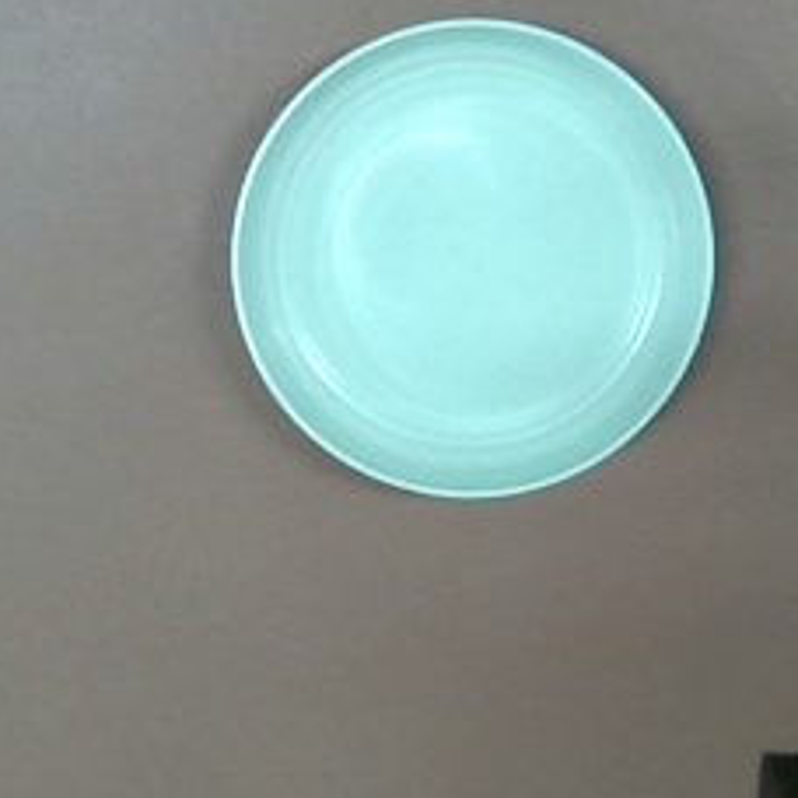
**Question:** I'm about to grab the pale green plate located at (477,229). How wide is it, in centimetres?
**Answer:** 18.7 cm

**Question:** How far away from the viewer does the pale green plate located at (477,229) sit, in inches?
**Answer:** 21.3 in

